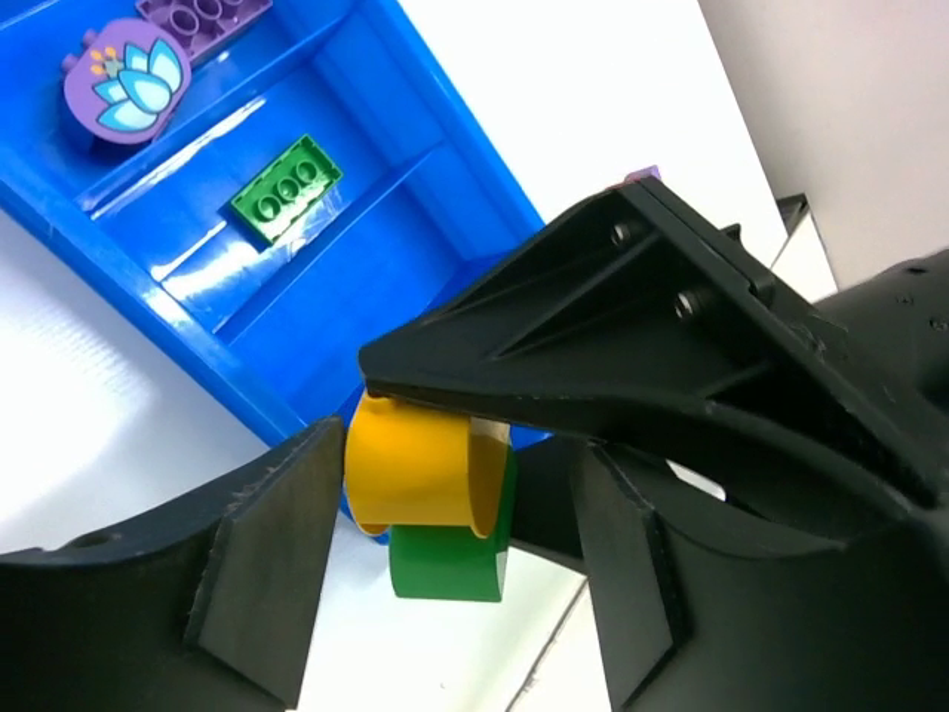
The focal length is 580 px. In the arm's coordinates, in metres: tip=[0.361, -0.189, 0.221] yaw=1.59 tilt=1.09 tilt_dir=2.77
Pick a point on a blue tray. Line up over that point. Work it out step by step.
Blue tray: at (269, 322)
Where the gripper would land: (453, 428)
Offset right in the picture ≈ 0.015 m, after correcting for the viewing angle (in raw pixels, the point is left of the landing spot)
Offset up in the picture ≈ 0.056 m
Picture right, in the arm's axes = (cos(yaw), sin(yaw)) = (cos(1.59), sin(1.59)) = (-0.019, 1.000)
Picture up, in the arm's axes = (-sin(yaw), cos(yaw)) = (-1.000, -0.019)
Move = offset right × picture right + offset up × picture up = 0.015 × (-0.019, 1.000) + 0.056 × (-1.000, -0.019) = (-0.056, 0.014) m
Goal = tip + move = (0.361, -0.189) + (-0.056, 0.014) = (0.305, -0.175) m
Distance to move = √((-0.056)² + 0.014²) = 0.058 m
Lined up to begin with (within 0.02 m)? 0.058 ≥ 0.02, so no
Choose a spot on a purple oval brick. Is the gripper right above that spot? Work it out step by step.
Purple oval brick: at (123, 88)
Where the gripper would land: (453, 428)
Offset right in the picture ≈ -0.065 m
Offset up in the picture ≈ 0.152 m
Picture right, in the arm's axes = (cos(yaw), sin(yaw)) = (cos(1.59), sin(1.59)) = (-0.019, 1.000)
Picture up, in the arm's axes = (-sin(yaw), cos(yaw)) = (-1.000, -0.019)
Move = offset right × picture right + offset up × picture up = -0.065 × (-0.019, 1.000) + 0.152 × (-1.000, -0.019) = (-0.151, -0.068) m
Goal = tip + move = (0.361, -0.189) + (-0.151, -0.068) = (0.210, -0.257) m
Distance to move = √((-0.151)² + (-0.068)²) = 0.166 m
Lined up (within 0.02 m)? 0.166 ≥ 0.02, so no
